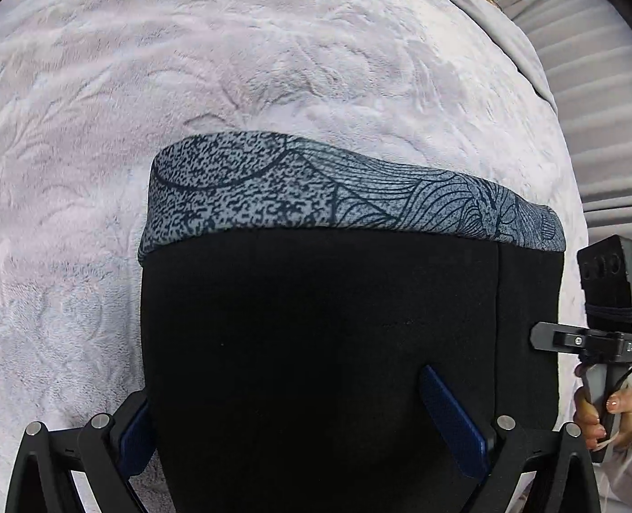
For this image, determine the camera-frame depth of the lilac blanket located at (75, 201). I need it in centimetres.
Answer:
8.7 centimetres
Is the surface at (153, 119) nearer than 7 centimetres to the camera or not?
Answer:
nope
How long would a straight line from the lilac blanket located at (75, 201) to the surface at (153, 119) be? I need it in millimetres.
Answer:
53 millimetres
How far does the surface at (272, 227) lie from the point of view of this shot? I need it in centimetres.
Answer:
9.3 centimetres
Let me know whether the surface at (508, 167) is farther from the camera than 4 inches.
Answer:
yep
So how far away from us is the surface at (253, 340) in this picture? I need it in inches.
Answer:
3.3 inches
